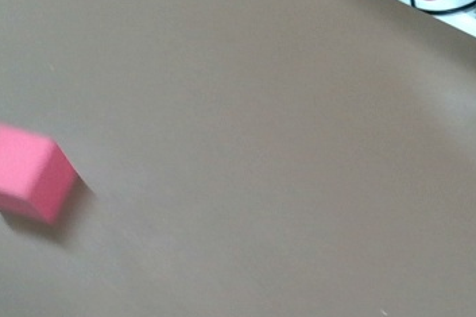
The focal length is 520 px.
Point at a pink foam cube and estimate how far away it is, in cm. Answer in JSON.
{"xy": [22, 170], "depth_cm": 44.9}
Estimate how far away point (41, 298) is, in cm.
46.9
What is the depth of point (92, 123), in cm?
53.6
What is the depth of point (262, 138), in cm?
52.3
